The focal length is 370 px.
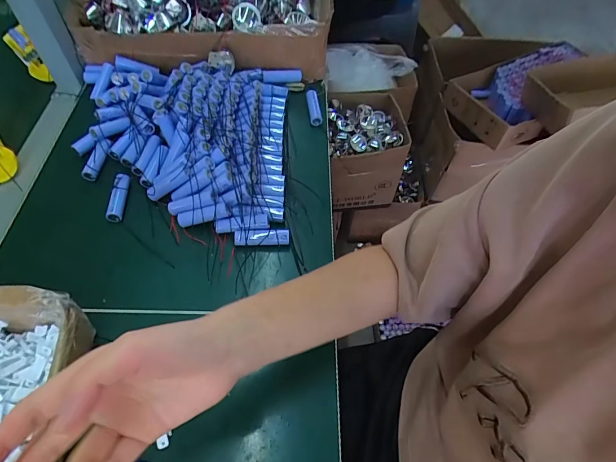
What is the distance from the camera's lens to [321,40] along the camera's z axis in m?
0.56

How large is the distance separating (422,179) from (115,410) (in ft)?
3.79

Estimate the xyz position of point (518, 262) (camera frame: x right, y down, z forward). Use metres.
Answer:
(0.135, 0.020, 0.241)

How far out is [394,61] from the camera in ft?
3.39

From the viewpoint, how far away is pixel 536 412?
0.769ft

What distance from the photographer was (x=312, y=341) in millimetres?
310

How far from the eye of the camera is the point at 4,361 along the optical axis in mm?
329

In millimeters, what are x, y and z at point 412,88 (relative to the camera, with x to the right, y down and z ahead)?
(295, -401, 1057)

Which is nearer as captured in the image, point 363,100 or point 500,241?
point 500,241

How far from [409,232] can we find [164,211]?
299mm

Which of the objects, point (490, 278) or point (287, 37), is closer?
point (490, 278)

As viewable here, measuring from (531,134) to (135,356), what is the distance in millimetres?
956

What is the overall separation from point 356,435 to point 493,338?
23.5cm

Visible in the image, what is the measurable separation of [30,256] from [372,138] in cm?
73.4

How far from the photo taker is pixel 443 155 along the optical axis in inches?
47.70

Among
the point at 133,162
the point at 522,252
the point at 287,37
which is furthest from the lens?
the point at 287,37

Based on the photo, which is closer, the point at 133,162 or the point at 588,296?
the point at 588,296

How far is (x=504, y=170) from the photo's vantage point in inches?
9.96

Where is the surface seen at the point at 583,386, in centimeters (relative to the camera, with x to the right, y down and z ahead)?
(15.5, 8.7, 21.0)

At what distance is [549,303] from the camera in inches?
9.21

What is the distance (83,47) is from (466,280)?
2.056ft

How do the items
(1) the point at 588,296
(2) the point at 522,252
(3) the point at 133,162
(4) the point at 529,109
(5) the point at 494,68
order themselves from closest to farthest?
1. (1) the point at 588,296
2. (2) the point at 522,252
3. (3) the point at 133,162
4. (4) the point at 529,109
5. (5) the point at 494,68

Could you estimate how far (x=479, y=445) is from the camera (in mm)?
299
